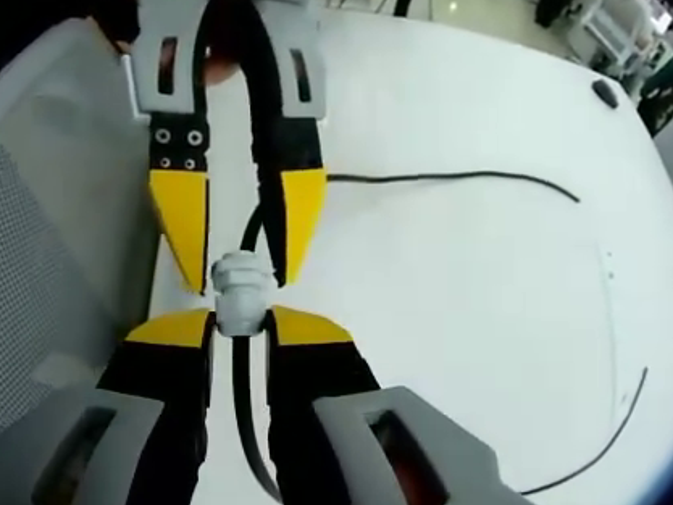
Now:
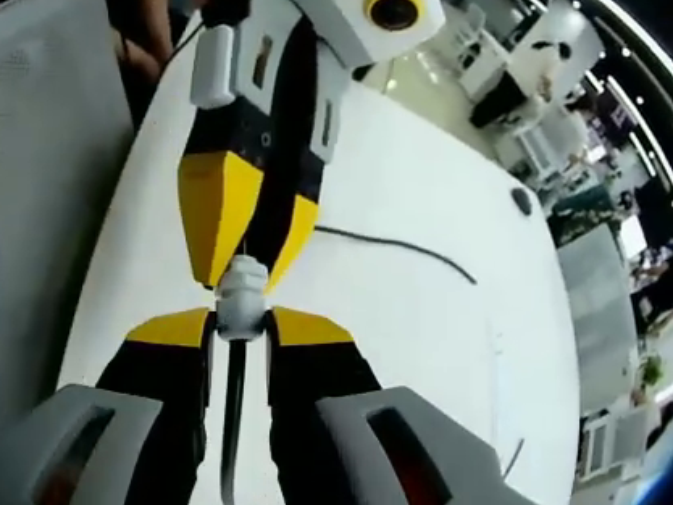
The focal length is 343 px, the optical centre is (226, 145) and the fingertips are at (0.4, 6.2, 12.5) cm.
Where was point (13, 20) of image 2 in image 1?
[18, 79]
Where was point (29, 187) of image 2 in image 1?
[85, 211]
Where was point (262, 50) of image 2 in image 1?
[164, 56]
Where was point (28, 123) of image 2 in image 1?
[66, 157]
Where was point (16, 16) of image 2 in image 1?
[21, 74]
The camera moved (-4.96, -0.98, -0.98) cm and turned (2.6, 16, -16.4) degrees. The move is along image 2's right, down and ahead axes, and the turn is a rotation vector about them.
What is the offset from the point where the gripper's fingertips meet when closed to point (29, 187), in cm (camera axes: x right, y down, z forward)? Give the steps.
In image 1: (85, 211)
Lens distortion: too large to triangulate
Depth ≈ 23.8 cm
Right of the camera ≈ -15.6 cm
Down from the camera ≈ 3.4 cm
From the fingertips = (right, down, depth) − fingertips = (-15.6, 3.4, 23.8) − (0.4, 6.2, 12.5) = (-16.0, -2.8, 11.3) cm
Between the fingers? no
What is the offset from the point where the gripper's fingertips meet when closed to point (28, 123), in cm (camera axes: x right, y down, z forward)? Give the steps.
In image 1: (66, 157)
Lens distortion: too large to triangulate
Depth ≈ 23.2 cm
Right of the camera ≈ -15.3 cm
Down from the camera ≈ -1.7 cm
From the fingertips = (right, down, depth) − fingertips = (-15.3, -1.7, 23.2) − (0.4, 6.2, 12.5) = (-15.7, -7.9, 10.7) cm
Between the fingers? no
